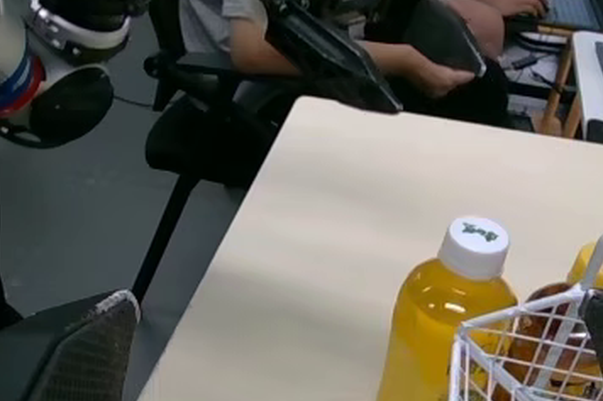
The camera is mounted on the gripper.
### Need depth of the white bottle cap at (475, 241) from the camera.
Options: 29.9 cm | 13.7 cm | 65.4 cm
29.9 cm

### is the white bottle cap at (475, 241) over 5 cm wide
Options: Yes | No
No

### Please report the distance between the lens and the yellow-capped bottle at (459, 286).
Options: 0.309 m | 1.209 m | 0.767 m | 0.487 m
0.309 m

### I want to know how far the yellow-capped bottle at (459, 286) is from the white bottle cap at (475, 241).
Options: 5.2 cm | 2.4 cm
2.4 cm

